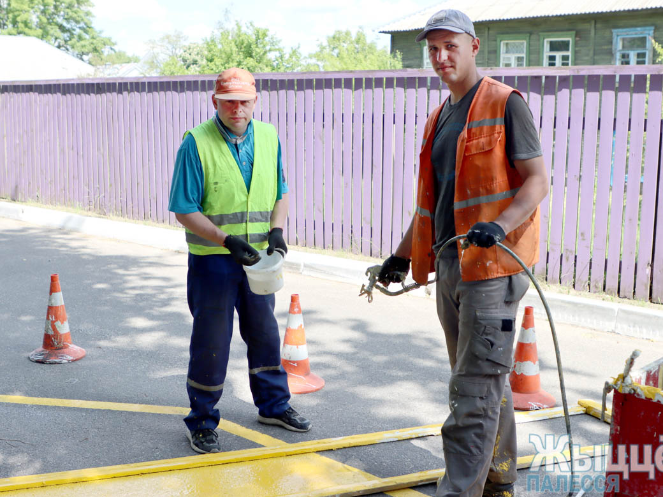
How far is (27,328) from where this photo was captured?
6.65 m

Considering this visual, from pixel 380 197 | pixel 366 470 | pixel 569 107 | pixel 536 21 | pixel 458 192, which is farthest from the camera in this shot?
pixel 536 21

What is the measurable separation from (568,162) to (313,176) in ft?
11.4

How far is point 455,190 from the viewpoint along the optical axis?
11.0 feet

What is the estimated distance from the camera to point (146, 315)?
7.18 m

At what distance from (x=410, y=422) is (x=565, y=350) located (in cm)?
213

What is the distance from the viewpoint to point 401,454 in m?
4.24

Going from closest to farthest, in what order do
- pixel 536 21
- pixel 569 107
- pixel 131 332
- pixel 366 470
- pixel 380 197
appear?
pixel 366 470, pixel 131 332, pixel 569 107, pixel 380 197, pixel 536 21

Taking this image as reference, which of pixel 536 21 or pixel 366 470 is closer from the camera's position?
pixel 366 470

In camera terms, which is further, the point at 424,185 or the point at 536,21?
the point at 536,21

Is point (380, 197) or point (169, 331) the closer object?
point (169, 331)

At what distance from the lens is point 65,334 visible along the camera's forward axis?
5.92 m

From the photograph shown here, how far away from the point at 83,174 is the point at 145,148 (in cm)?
177

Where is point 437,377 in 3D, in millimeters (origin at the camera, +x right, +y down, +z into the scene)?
(773, 941, 5613)

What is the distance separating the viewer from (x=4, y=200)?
14644 mm

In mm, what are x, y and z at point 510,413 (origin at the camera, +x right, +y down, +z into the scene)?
(841, 776, 3632)

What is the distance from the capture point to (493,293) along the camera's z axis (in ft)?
10.8

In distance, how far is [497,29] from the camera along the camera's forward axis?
24.6m

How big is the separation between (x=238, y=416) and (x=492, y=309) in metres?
2.17

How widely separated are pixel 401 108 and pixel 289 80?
6.14 ft

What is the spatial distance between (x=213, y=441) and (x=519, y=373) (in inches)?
84.9

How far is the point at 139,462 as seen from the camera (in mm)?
4124

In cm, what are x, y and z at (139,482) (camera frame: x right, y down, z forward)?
(-94, 115, 374)
